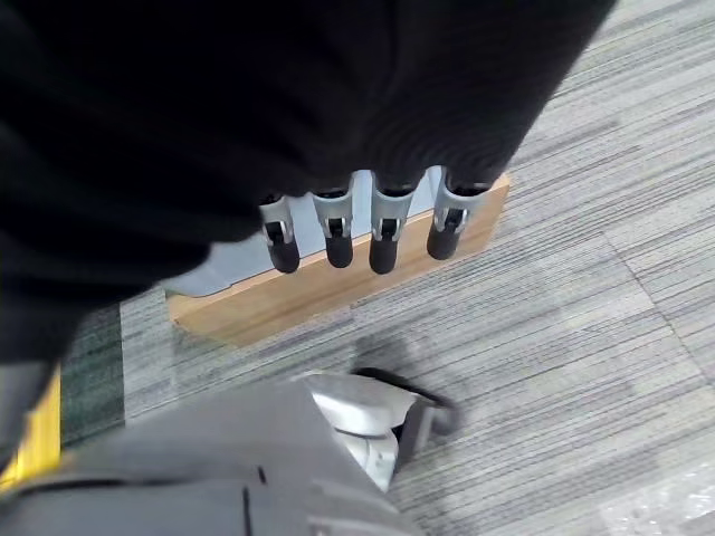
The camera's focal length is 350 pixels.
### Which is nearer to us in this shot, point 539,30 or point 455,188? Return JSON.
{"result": "point 539,30"}

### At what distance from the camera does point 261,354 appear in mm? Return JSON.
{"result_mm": 588}

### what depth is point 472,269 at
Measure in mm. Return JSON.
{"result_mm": 560}

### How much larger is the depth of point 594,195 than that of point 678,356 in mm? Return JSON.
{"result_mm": 78}

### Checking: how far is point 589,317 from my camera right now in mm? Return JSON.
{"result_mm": 511}

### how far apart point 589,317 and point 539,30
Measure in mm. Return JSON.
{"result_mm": 558}

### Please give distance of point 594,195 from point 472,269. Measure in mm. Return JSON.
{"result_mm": 223}

